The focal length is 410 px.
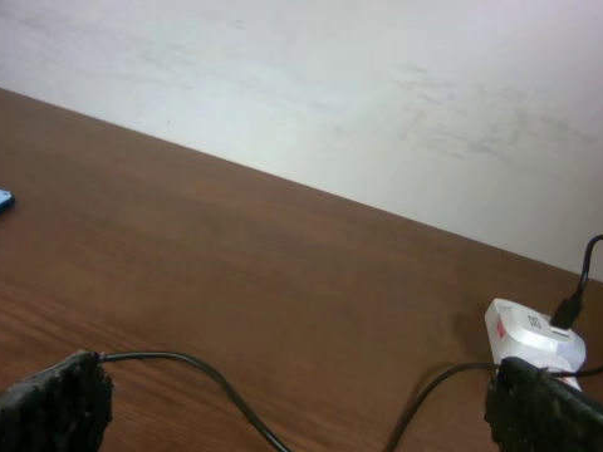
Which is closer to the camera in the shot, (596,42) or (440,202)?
(596,42)

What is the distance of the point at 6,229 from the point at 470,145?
1.817 ft

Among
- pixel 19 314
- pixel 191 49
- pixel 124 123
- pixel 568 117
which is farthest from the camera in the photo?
pixel 124 123

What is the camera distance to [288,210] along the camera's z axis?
553 millimetres

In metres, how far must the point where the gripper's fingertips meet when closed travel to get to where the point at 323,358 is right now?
0.25

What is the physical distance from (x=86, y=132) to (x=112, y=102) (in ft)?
0.24

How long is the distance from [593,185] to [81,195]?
655mm

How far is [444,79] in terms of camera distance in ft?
1.75

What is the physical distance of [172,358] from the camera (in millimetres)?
302

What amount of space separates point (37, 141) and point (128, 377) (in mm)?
425

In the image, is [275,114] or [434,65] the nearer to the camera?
[434,65]

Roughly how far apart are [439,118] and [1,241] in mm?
521

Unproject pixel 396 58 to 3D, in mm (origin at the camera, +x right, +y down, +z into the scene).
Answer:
(125, -221, 535)

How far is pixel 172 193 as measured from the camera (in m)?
0.52

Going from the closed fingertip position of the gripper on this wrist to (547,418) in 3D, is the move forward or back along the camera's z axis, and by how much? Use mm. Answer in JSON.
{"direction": "back", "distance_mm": 20}

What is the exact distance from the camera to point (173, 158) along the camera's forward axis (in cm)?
60.7

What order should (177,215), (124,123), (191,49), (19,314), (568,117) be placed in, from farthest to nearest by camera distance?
(124,123)
(191,49)
(568,117)
(177,215)
(19,314)

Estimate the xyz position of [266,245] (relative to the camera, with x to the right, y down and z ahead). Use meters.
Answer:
(-0.039, 0.022, 0.463)

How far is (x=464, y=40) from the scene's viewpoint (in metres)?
0.51

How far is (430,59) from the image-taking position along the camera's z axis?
1.731 ft

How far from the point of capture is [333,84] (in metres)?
0.57

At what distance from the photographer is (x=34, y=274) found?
0.34m

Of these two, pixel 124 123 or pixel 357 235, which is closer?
pixel 357 235

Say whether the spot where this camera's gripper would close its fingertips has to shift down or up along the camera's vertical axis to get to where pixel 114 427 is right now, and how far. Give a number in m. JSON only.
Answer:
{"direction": "down", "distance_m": 0.088}

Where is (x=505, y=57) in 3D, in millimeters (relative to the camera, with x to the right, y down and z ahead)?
(257, -212, 508)

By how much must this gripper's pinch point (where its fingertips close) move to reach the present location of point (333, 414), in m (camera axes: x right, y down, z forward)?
(0.023, 0.101, 0.198)

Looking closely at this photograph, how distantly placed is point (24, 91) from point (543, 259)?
0.88m
